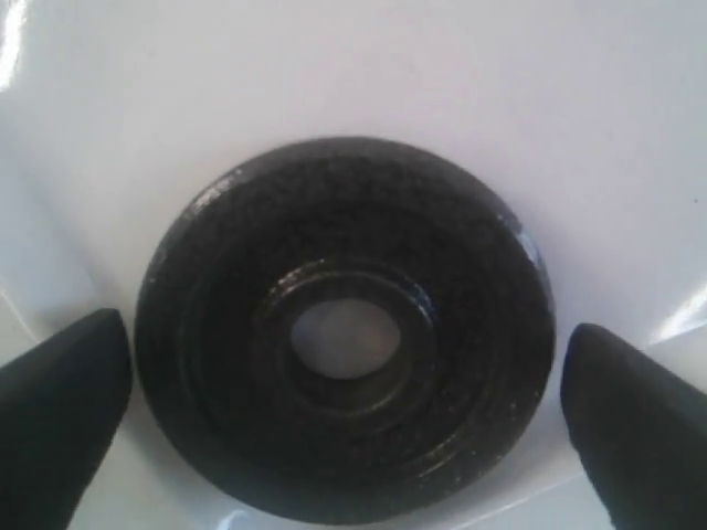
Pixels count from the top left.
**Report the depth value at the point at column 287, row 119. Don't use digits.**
eleven centimetres

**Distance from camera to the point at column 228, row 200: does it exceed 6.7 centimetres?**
yes

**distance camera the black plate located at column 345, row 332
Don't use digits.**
twelve centimetres

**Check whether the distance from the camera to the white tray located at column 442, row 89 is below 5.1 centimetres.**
no

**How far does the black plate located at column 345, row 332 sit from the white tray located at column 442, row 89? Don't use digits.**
six centimetres

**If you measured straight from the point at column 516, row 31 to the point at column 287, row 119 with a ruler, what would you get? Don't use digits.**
five centimetres

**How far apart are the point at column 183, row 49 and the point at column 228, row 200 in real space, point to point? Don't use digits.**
three centimetres

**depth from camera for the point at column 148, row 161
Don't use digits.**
twelve centimetres

